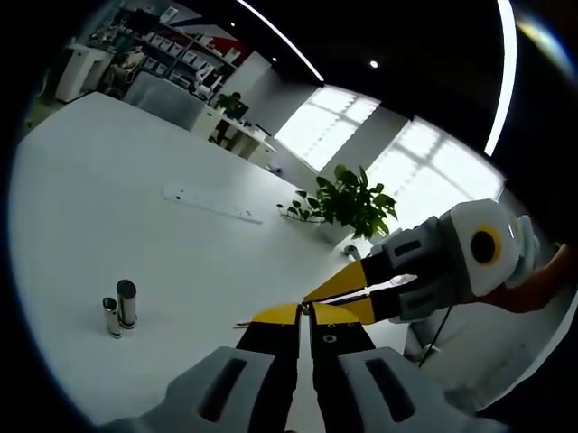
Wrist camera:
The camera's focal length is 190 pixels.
Query: Is pixel (275, 190) more than 2 m from where the picture was taken? (Y/N)
Result: N
Query: I want to know how far pixel (268, 98) is from the camera. In metres, please.
Result: 4.63
Query: What depth would a depth sensor at the camera report for pixel (289, 87), in metres?
Result: 4.32
